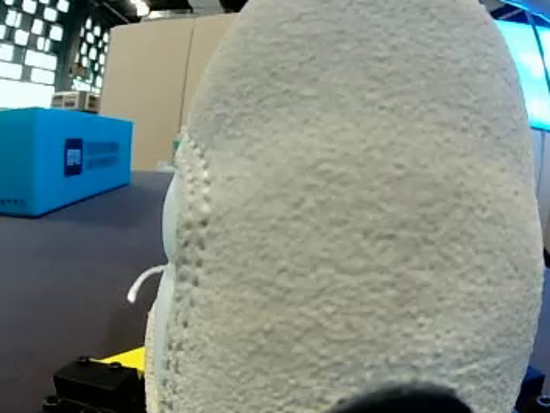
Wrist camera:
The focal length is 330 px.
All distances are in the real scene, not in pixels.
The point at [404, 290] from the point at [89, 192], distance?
22 inches.
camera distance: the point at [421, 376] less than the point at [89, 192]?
Yes.
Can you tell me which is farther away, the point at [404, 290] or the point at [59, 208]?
The point at [59, 208].
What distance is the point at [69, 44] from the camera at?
206 inches.
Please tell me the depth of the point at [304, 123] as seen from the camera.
2 inches.
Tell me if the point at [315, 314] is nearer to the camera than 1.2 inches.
No.
